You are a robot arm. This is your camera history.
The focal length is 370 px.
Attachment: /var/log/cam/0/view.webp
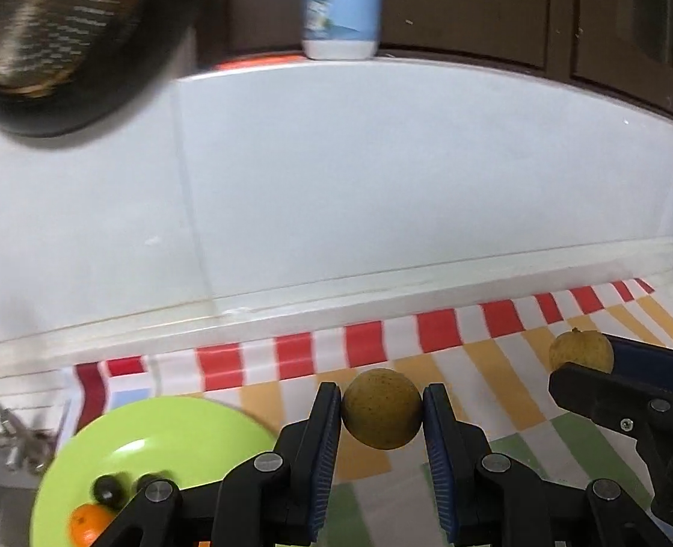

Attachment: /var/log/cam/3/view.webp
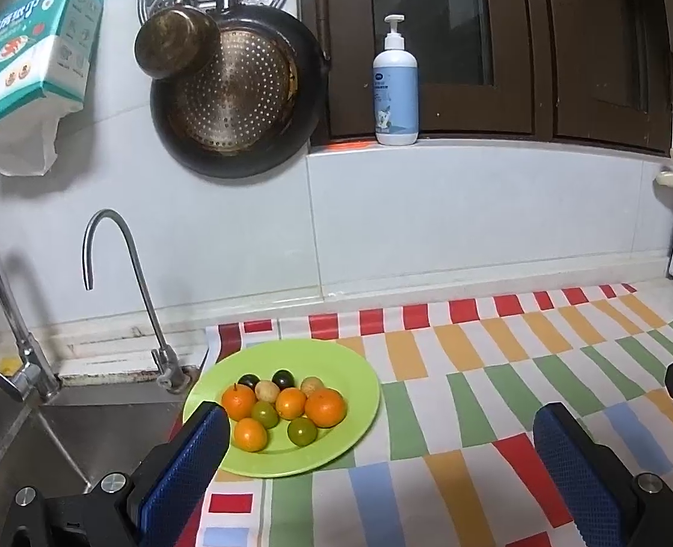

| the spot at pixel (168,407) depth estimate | 431 millimetres |
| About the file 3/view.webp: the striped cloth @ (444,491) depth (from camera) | 261 millimetres |
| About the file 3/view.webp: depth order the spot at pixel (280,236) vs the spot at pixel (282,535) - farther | The spot at pixel (280,236) |
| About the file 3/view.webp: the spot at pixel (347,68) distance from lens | 479 millimetres |
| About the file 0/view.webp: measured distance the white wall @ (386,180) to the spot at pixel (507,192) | 127 millimetres |
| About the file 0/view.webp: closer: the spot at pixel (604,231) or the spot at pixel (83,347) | The spot at pixel (83,347) |
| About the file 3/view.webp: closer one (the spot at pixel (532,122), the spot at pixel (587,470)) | The spot at pixel (587,470) |
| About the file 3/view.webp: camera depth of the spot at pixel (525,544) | 196 millimetres |
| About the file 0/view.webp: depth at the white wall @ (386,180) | 295 millimetres |
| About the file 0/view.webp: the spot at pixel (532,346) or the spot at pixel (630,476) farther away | The spot at pixel (532,346) |
